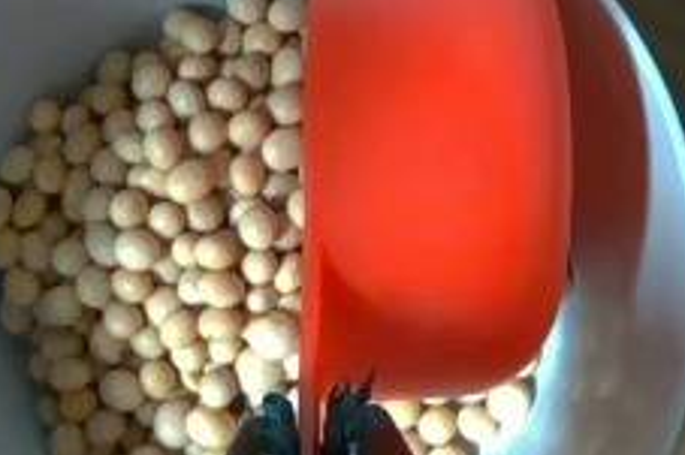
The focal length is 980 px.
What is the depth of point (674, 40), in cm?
20.7
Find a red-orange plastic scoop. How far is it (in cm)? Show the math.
Position in the image: (436, 52)
Edges: (305, 168), (567, 170)
Size in the image = sqrt((567 - 305)^2 + (170 - 168)^2) = 262 px
Physical size: about 3.0 cm
Distance from the camera = focal length * physical size / size in the image = 980 * 3.0 / 262 = 11.2 cm
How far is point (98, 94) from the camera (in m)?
0.170
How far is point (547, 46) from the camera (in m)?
0.116
